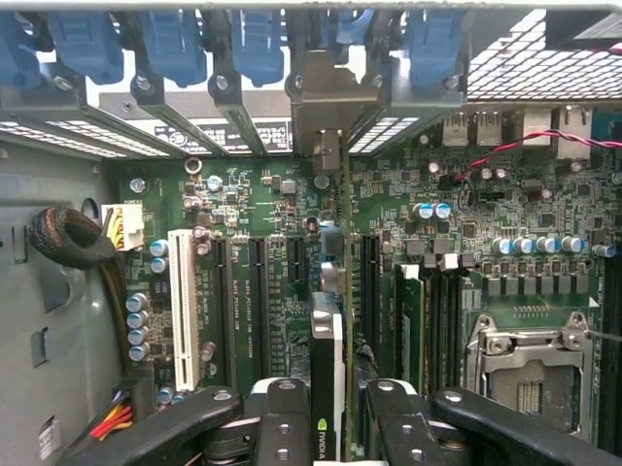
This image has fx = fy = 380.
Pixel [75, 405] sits 0.174 m from the camera.
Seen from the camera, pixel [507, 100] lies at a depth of 0.176 m.
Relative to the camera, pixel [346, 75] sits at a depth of 0.102 m.
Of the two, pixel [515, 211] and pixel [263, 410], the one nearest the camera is pixel [263, 410].
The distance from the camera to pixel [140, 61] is 0.096 m.
